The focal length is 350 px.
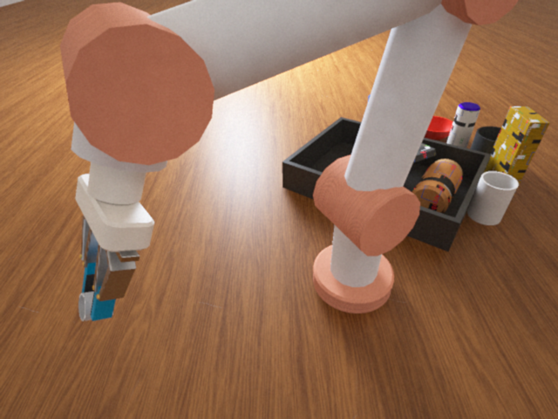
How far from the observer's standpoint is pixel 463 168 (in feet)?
2.85

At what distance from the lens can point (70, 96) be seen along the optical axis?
0.24 m

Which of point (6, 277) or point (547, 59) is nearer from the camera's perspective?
point (6, 277)

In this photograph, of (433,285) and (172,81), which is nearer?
(172,81)

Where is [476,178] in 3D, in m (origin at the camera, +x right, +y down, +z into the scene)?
(0.427, -0.067, 0.747)

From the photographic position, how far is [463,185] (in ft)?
2.79

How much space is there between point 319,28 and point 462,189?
68.3 cm

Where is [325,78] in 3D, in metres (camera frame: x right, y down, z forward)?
(0.201, -0.563, 1.492)

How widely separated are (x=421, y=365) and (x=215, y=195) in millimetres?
563

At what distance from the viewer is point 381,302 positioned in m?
0.58

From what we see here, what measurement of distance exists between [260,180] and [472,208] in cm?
49.6

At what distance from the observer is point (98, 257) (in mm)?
335

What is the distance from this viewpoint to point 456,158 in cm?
86.6

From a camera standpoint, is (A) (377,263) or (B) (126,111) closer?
(B) (126,111)

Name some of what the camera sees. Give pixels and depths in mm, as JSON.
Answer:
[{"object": "bowl", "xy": [439, 127], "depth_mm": 1072}, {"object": "box", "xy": [517, 142], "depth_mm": 731}, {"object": "mug", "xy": [492, 198], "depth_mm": 703}, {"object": "jar", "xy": [438, 185], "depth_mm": 721}]

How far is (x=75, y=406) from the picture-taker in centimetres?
47.6

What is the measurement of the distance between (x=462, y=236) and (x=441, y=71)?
1.444ft

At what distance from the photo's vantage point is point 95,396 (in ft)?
1.59
